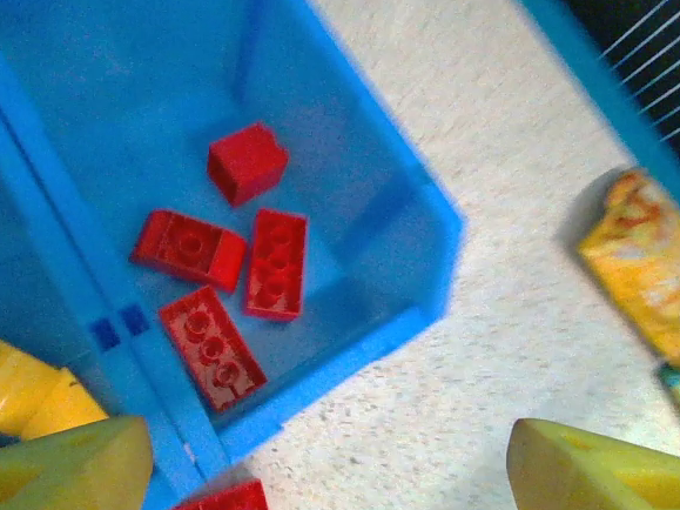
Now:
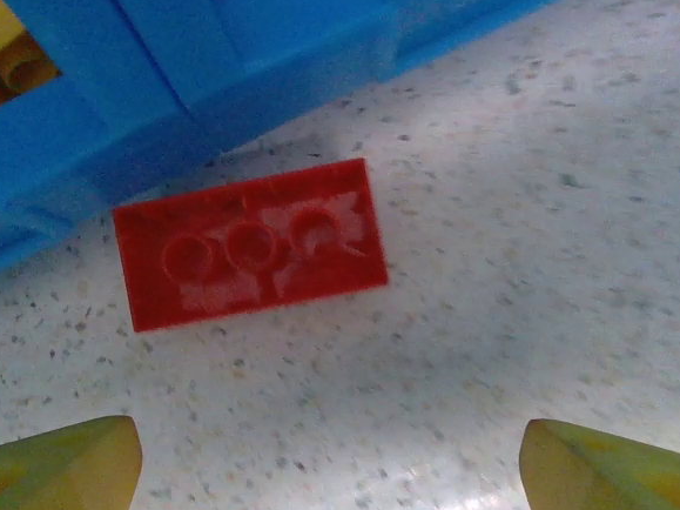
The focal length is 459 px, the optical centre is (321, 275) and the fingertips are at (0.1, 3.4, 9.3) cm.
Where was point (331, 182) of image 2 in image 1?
[245, 494]
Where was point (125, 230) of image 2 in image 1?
out of view
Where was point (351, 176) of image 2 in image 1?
[254, 489]
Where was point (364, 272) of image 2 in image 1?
out of view
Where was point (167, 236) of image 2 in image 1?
out of view
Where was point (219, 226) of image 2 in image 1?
out of view
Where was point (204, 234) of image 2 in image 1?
out of view
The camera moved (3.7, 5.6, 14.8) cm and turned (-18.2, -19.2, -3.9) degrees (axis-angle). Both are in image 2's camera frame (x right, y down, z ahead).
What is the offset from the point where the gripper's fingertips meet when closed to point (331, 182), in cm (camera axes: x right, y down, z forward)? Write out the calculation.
In image 1: (245, 494)
Lens distortion: small
Corrected for the turn = (245, 494) rotated by (18.2, 19.2, 3.9) degrees = (393, 333)
Shift in y = 333 - 182 = 151 px
Pixels from centre = 333 - 275 = 58 px
Depth = (focal length × move down - pixels from centre × move ahead) / shift = (459 × 5.6 - 58 × 14.8) / 151 = (2570.4 - 858.4) / 151 = 1712 / 151 = 11.3 cm
Right of the camera = (x - centre x) × depth / focal length = (331 - 321) × 11.3 / 459 = 0.2 cm
Down from the camera = (y - centre y) × depth / focal length = (182 - 275) × 11.3 / 459 = -2.3 cm
Offset = (right, down, depth) - fingertips = (0.2, -2.3, 11.3) - (0.1, 3.4, 9.3) = (0.1, -5.7, 2.0) cm
Between the fingers? no
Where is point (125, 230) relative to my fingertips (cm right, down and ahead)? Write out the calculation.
In image 1: out of view, so can't triangulate
Depth by eye ≈ 11.2 cm
Right of the camera = (x - centre x) × depth / focal length = (125 - 321) × 11.2 / 459 = -4.8 cm
Down from the camera = (y - centre y) × depth / focal length = (230 - 275) × 11.2 / 459 = -1.1 cm
Offset = (right, down, depth) - fingertips = (-4.8, -1.1, 11.2) - (0.1, 3.4, 9.3) = (-4.9, -4.5, 1.9) cm
Between the fingers? no
